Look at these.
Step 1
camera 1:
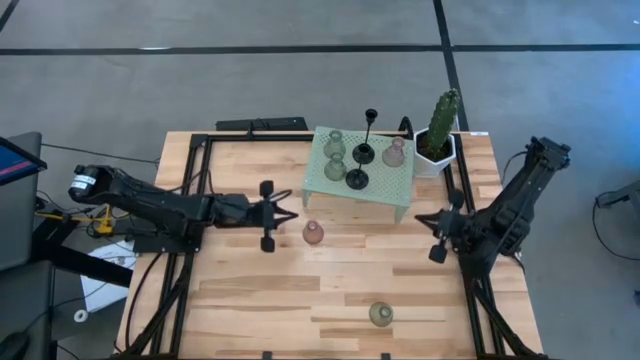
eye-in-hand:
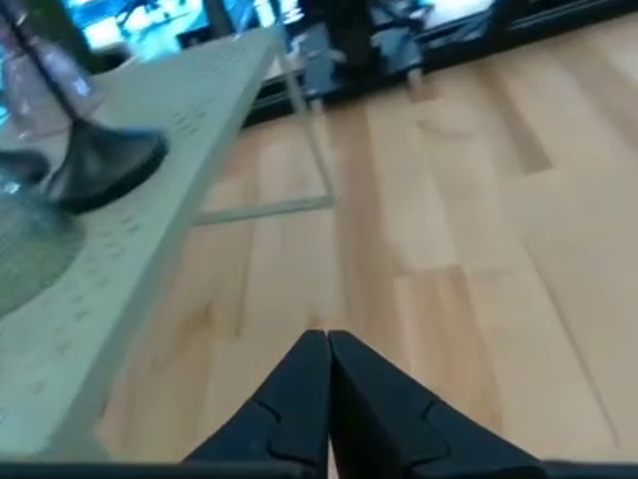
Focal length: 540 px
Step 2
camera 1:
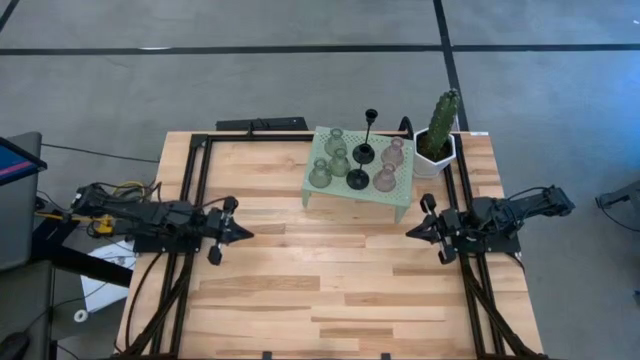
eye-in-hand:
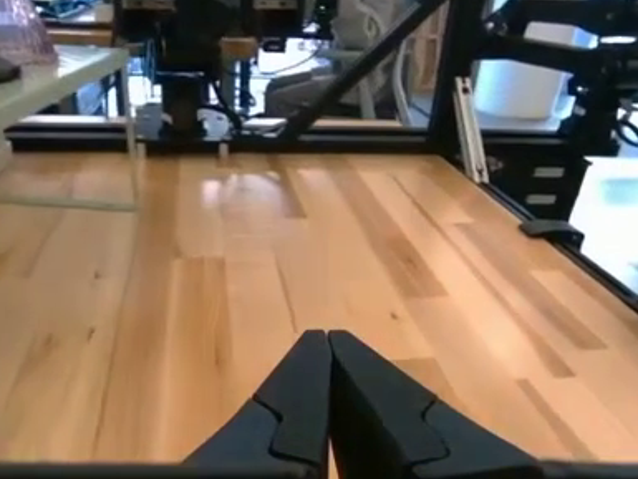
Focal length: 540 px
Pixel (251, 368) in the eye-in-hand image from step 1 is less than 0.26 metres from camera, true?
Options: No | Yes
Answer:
No
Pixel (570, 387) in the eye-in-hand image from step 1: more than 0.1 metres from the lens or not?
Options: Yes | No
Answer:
Yes
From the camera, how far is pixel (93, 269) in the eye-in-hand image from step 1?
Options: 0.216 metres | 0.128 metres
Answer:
0.216 metres
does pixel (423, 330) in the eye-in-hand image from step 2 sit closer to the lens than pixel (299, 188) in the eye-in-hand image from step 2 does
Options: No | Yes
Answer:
Yes
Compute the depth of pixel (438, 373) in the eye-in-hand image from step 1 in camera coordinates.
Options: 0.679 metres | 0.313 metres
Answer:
0.313 metres
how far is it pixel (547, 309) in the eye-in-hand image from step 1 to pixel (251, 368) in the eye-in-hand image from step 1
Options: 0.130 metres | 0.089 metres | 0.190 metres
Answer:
0.190 metres
